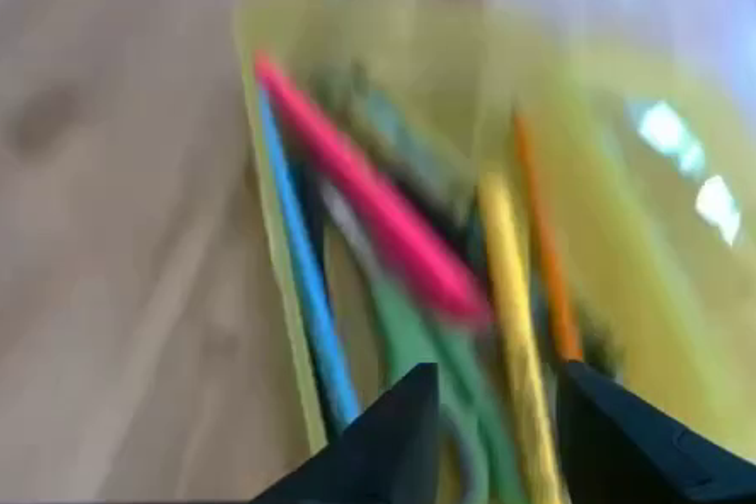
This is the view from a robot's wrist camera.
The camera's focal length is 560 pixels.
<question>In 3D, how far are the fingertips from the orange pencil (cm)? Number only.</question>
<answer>10.4</answer>
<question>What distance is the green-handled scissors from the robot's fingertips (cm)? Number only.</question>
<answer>8.6</answer>
